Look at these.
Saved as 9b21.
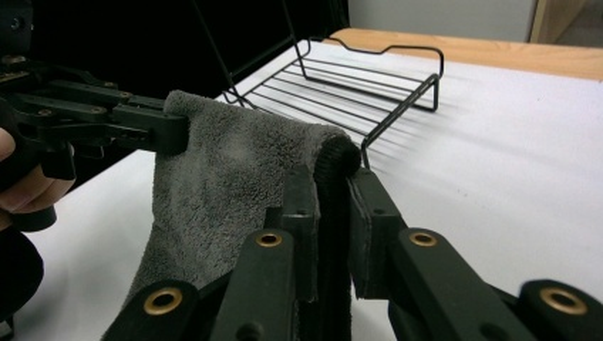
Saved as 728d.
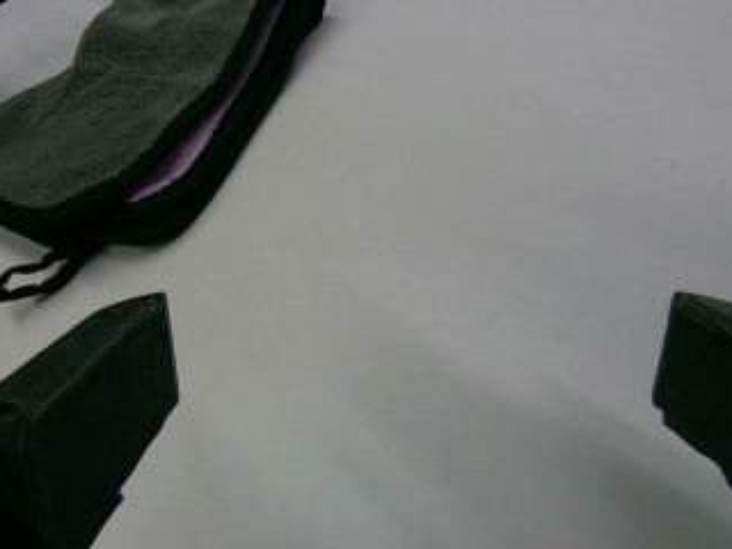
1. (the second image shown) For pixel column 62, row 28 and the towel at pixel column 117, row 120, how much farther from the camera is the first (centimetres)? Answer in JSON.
{"result_cm": 17.5}
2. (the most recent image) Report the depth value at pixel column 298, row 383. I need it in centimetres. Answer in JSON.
{"result_cm": 14.9}
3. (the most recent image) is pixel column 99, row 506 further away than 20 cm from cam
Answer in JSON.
{"result": false}
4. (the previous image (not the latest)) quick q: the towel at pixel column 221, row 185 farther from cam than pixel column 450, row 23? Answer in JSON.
{"result": false}
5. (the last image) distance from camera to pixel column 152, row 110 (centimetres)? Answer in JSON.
{"result_cm": 23.0}
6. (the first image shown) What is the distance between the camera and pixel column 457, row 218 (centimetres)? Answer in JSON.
{"result_cm": 22.2}
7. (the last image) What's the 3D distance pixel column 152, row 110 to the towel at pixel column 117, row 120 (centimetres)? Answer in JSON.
{"result_cm": 1.9}
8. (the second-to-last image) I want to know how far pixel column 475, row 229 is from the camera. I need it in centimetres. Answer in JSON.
{"result_cm": 21.2}
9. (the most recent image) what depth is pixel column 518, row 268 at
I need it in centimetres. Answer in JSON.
{"result_cm": 15.4}
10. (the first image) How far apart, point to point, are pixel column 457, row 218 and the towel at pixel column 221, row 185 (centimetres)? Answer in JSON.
{"result_cm": 16.9}
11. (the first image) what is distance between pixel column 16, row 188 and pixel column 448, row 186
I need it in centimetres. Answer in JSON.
{"result_cm": 29.3}
